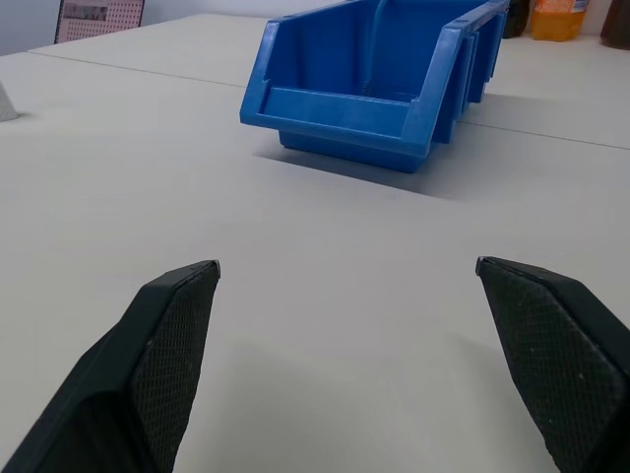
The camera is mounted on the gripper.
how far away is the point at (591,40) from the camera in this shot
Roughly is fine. 52 cm
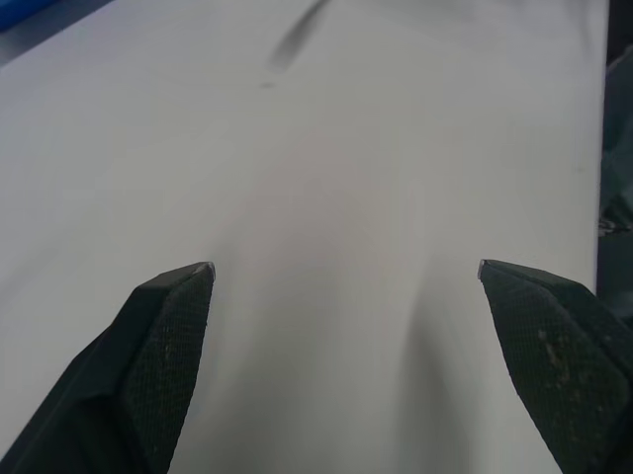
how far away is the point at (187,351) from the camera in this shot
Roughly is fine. 8 cm
